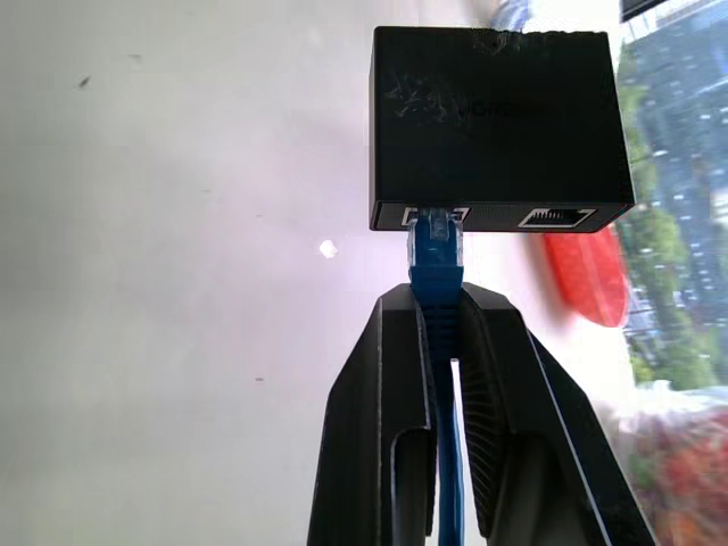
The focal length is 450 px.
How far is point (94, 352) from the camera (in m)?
0.11
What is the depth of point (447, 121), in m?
0.09
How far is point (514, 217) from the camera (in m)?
0.10
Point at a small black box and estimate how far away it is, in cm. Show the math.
Position in the image: (496, 125)
Edge pixels: (370, 129), (622, 129)
Size in the image = 622 − 370 = 252 px
Physical size ≈ 5.3 cm
Distance = focal length × physical size / size in the image = 450 × 5.3 / 252 = 9.5 cm
